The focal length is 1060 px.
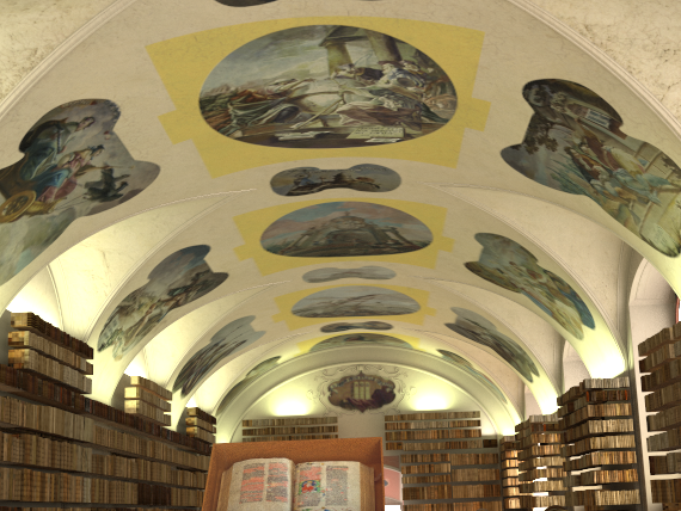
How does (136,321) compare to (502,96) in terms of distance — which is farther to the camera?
(136,321)

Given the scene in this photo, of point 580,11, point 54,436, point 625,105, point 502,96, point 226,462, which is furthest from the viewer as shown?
point 54,436

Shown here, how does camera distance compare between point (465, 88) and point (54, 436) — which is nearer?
point (465, 88)

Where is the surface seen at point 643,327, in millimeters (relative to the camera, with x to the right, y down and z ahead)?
(5951, 1421, 20644)

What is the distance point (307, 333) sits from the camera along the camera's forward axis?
35.1 metres

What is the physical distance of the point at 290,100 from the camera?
15879 mm

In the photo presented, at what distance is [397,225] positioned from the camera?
2258cm

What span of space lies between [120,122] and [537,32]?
5.96 meters

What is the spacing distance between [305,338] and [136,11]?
948 inches

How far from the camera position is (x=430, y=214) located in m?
21.4

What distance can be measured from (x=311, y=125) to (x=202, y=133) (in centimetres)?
175

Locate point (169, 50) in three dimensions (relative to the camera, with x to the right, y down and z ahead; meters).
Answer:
(-2.17, -2.60, 13.57)

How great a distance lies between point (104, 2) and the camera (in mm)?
12097

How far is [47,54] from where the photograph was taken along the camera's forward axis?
12621 millimetres

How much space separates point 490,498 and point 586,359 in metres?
14.7

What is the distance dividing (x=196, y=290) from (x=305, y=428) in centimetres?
1397

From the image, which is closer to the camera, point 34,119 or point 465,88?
point 34,119

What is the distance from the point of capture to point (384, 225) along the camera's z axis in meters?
22.7

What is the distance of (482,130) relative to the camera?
1630 cm

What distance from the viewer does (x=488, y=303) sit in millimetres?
27809

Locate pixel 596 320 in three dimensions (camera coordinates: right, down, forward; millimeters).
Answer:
(5228, 1329, 21457)

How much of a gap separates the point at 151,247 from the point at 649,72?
35.9 ft

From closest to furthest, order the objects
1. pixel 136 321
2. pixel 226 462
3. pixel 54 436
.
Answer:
pixel 226 462
pixel 54 436
pixel 136 321
